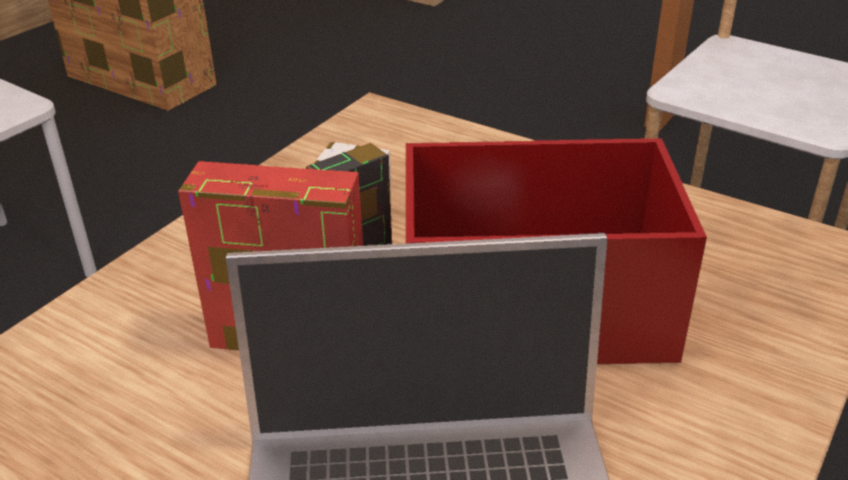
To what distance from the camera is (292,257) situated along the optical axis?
811mm

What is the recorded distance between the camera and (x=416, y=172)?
3.541 ft

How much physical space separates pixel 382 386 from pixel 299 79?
236.9cm

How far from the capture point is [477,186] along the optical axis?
109.2 cm

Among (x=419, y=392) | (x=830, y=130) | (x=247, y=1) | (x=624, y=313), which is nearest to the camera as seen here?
(x=419, y=392)

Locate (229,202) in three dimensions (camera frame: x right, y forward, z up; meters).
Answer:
(-0.194, 0.909, 0.037)

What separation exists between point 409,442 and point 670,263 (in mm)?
319

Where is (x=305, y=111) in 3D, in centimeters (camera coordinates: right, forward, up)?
(-38.1, 292.5, 41.3)

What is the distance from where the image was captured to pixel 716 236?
1198 mm

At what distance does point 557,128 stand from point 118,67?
143.3 centimetres

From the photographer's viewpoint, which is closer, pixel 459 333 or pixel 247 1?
pixel 459 333

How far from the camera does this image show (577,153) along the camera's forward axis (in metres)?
1.067

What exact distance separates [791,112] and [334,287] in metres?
1.407

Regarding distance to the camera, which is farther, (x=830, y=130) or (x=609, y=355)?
(x=830, y=130)

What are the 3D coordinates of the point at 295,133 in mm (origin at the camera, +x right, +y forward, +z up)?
(-396, 2807, 328)

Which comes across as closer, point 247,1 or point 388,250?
point 388,250

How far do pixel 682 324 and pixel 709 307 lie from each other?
127 mm

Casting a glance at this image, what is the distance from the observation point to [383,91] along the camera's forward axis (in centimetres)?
303.5

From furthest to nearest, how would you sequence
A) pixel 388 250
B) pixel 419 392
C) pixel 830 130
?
pixel 830 130 → pixel 419 392 → pixel 388 250

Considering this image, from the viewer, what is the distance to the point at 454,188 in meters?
1.093

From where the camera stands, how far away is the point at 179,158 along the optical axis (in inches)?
106.00

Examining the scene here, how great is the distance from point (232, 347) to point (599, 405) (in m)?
0.410

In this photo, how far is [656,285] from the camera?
0.939 metres
